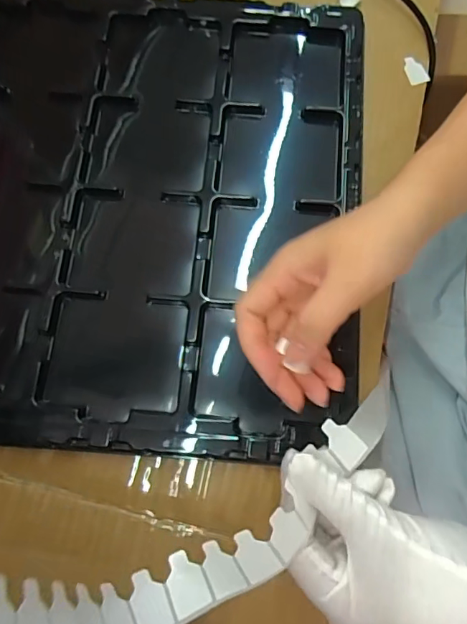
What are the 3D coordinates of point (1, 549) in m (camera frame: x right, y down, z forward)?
(-0.154, 0.157, 0.349)

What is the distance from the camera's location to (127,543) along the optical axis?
0.341 meters

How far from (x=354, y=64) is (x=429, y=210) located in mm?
179

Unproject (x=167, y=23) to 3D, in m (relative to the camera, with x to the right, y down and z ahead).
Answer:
(-0.060, -0.261, 0.412)

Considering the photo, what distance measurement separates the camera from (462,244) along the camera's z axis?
16.53 inches

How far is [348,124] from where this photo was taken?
0.359 meters

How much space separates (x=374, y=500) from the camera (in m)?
0.259

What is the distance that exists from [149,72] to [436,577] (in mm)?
407

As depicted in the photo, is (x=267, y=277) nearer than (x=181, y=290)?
Yes

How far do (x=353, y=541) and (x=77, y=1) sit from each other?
0.477 m

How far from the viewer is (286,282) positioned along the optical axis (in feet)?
0.896

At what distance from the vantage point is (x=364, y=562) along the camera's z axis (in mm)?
244

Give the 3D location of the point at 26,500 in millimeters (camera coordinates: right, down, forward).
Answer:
(-141, 128, 354)

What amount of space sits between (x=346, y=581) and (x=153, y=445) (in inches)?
5.63

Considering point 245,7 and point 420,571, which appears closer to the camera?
point 420,571

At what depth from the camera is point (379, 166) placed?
0.389 m

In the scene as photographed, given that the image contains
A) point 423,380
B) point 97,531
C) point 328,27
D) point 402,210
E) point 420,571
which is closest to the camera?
point 420,571

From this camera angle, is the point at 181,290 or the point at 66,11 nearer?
the point at 181,290

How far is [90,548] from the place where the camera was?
343 mm

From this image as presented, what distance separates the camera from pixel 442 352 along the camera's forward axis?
1.350 feet

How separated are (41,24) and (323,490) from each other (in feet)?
1.467

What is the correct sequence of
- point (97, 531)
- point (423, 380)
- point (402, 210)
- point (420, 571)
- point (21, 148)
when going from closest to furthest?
point (420, 571)
point (402, 210)
point (97, 531)
point (423, 380)
point (21, 148)

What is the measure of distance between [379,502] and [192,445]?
0.124 metres
